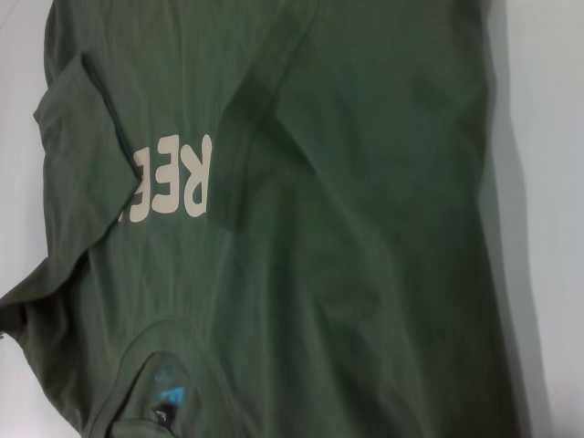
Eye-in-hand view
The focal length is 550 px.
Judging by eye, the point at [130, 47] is 44.5 centimeters from the camera.
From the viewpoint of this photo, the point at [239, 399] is 29.5 centimeters away.
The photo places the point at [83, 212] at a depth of 46.8 centimeters.
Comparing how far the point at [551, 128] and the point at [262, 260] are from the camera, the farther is the point at [262, 260].
